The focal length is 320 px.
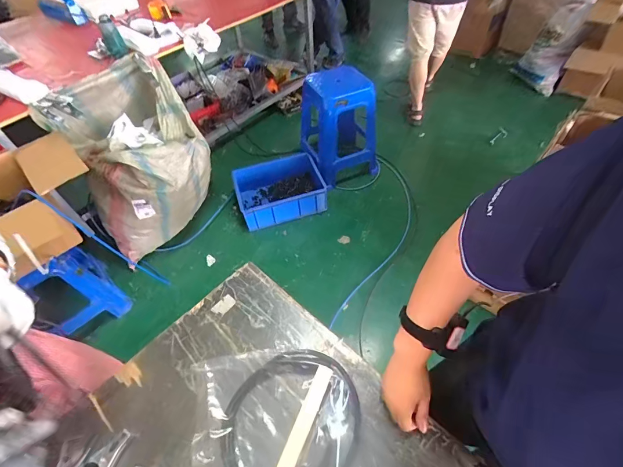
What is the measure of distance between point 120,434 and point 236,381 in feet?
0.644

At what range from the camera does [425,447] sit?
0.512 m

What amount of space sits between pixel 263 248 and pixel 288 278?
8.58 inches

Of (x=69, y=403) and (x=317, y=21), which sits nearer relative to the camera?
(x=69, y=403)

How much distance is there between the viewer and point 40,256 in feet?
3.689

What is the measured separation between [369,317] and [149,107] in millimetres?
1456

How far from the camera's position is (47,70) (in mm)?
1482

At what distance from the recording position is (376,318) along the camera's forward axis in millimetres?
1421

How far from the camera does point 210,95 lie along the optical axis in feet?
7.704

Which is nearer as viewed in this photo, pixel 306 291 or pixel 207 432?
pixel 207 432

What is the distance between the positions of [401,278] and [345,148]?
1.197 meters

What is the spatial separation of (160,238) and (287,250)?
620 mm

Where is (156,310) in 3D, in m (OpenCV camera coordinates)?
(-0.748, 0.371, 1.565)

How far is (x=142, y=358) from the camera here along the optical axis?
61.2 cm

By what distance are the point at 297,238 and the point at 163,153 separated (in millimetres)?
768

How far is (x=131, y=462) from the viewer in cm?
52.0

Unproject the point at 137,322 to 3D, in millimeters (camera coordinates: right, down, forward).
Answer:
(-817, 417, 1522)

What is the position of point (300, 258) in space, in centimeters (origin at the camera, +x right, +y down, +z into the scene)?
(-5.8, 12.7, 167.3)

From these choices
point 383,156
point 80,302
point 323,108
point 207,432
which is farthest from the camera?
point 383,156

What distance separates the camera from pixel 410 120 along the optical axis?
101.12 inches

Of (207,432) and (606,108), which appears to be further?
(606,108)

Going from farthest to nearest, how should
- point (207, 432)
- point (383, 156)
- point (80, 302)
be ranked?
point (383, 156)
point (80, 302)
point (207, 432)

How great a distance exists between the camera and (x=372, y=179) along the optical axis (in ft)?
6.819
